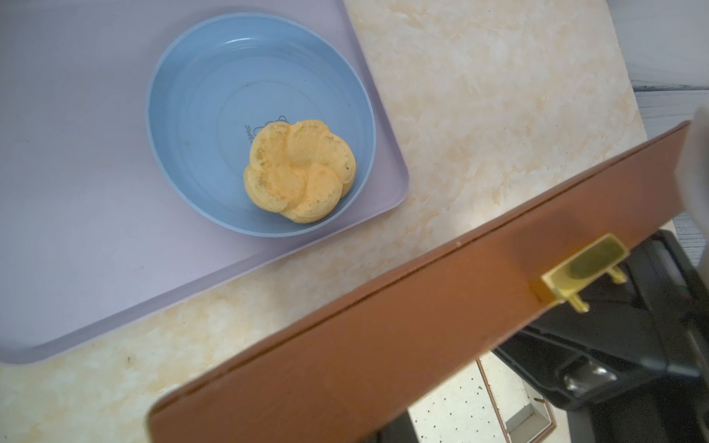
> Determine the additional camera distance of pixel column 100, row 50 over pixel column 647, row 209. Give it in inches.
Pixel column 100, row 50 is farther by 5.9 inches.
> distance from camera to pixel column 219, row 255, in inches?
About 9.7 inches.
> Roughly how much farther back than pixel column 465, row 282 is pixel column 637, row 115, in inches?
Just about 13.7 inches.
> From the camera, how far is pixel column 155, row 87, in inches?
Depth: 8.9 inches.
> What's the range from the camera to pixel column 375, row 113, in inches?
I'd say 11.7 inches.
